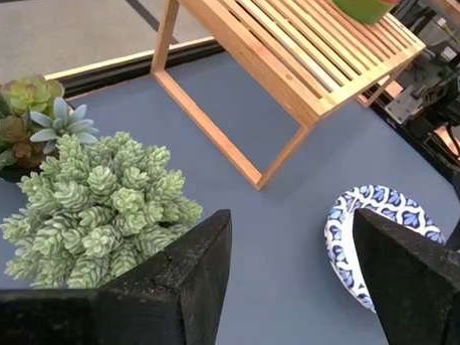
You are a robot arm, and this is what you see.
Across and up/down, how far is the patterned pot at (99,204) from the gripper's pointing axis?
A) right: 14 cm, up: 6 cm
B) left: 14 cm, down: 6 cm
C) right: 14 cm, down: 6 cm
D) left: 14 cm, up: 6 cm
B)
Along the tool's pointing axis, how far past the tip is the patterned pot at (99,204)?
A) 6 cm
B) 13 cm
B)
